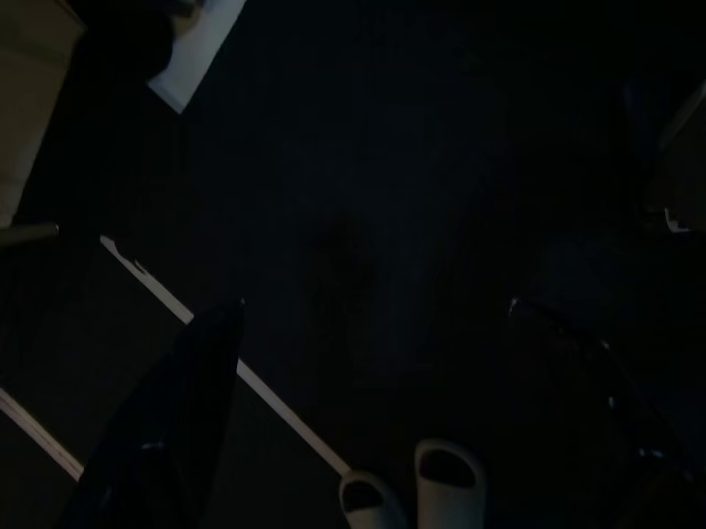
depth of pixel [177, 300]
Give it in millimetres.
734 millimetres.
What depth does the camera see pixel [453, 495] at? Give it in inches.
25.4 inches.
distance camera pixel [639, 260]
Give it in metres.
0.514 metres.
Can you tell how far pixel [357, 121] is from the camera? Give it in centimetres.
56.6 centimetres.
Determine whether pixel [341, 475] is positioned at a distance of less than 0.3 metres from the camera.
No.
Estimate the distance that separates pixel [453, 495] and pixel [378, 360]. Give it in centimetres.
22.2 centimetres.
